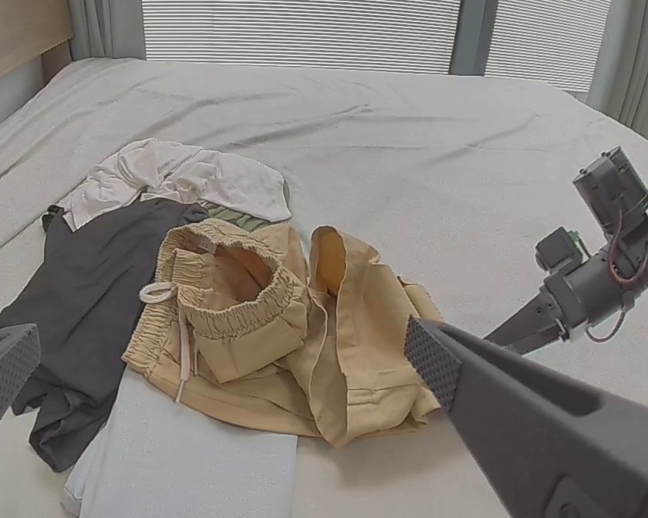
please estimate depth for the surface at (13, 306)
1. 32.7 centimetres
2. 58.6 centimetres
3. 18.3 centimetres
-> 1.
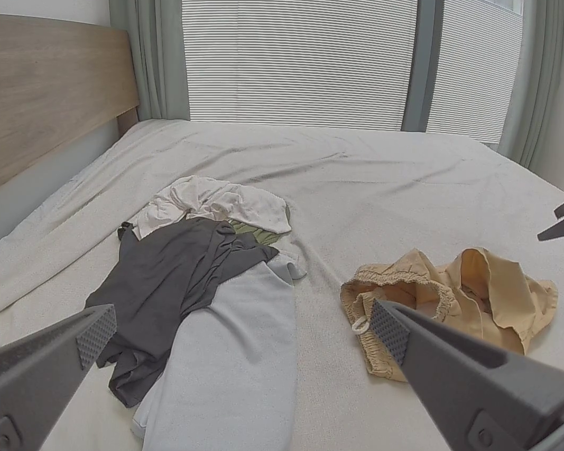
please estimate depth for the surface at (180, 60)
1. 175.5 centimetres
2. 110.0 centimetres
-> 2.
